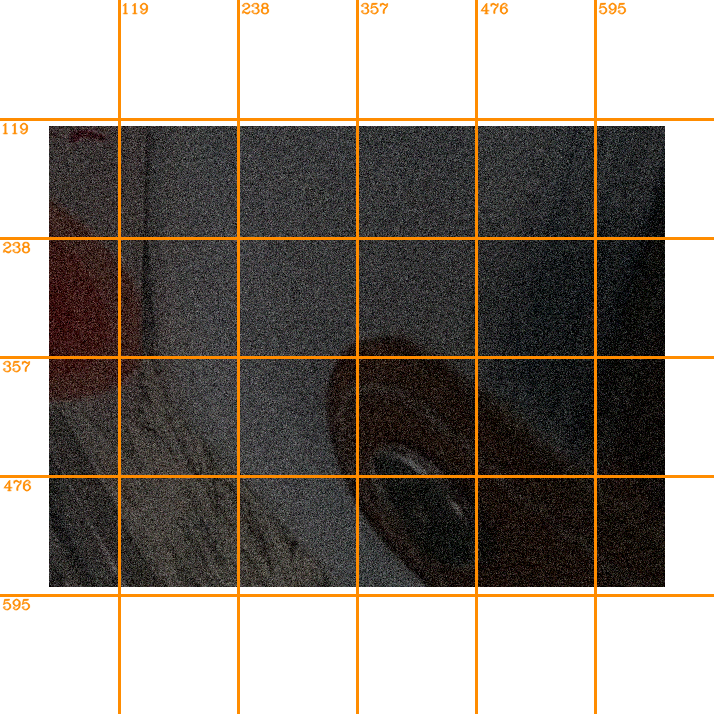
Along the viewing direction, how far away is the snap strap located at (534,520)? 51 mm
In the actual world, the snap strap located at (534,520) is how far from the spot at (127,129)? 73 mm
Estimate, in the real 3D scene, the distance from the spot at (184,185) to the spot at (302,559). 66 mm
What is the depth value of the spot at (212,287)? 115 mm
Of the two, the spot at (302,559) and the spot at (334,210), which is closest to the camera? the spot at (334,210)
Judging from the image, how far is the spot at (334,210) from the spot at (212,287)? 38 mm
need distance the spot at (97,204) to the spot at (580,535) 82 mm
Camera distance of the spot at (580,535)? 50 mm
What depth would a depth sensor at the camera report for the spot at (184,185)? 107 mm
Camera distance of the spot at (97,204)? 111 mm
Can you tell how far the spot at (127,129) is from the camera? 102 mm
